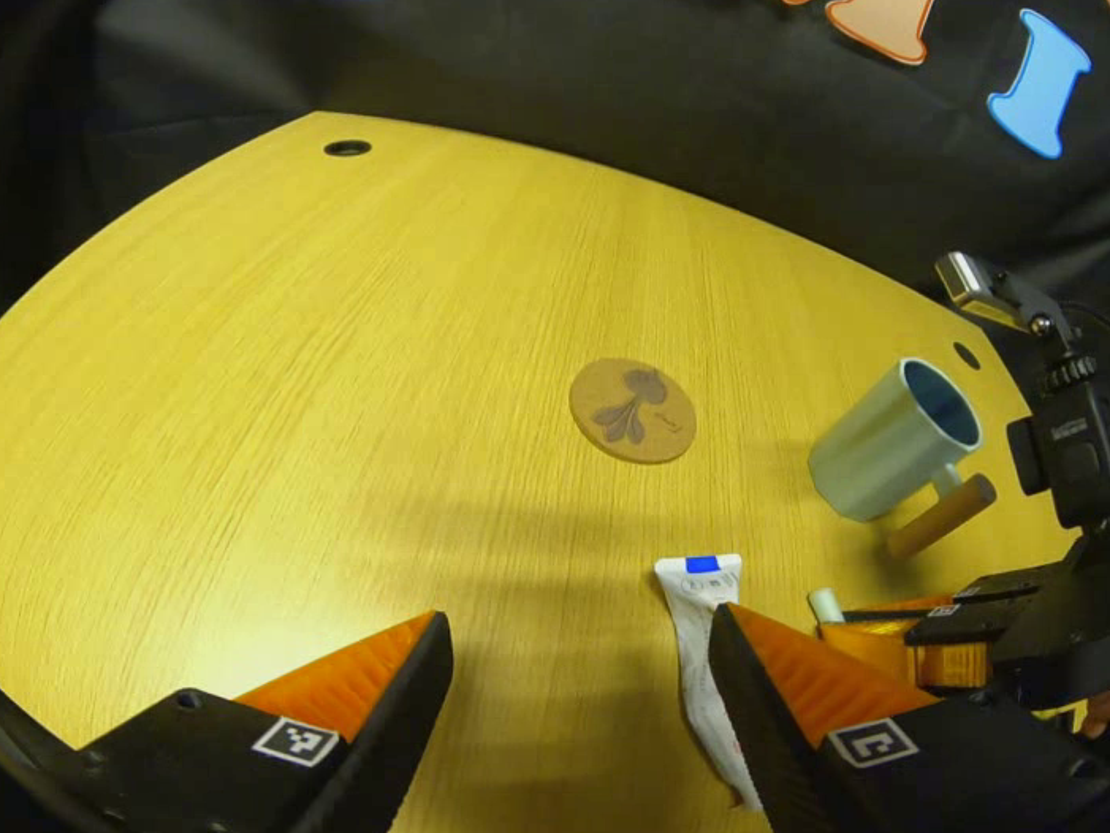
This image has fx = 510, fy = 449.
Depth reading at the cup at (900,437)?
Answer: 10.1 inches.
How far should the jaws open to grab the round coaster at (632,406)?
Answer: 3.3 inches.
dist the round coaster at (632,406) to the cup at (900,437)?
Answer: 6.6 inches.
